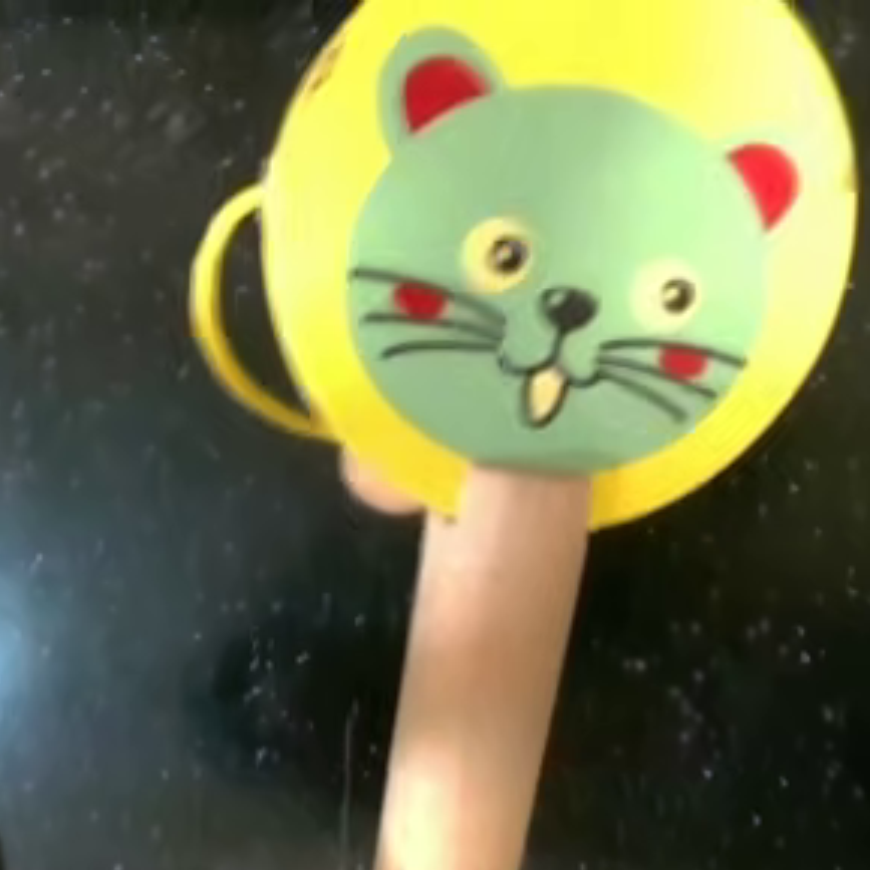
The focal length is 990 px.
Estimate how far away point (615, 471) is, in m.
0.081
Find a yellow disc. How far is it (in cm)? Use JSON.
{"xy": [711, 61], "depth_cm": 6.9}
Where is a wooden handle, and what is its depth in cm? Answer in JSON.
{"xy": [504, 555], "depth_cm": 8.3}
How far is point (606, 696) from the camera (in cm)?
10.6
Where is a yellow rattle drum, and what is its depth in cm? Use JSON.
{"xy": [549, 200], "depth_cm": 7.2}
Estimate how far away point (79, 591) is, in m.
0.116
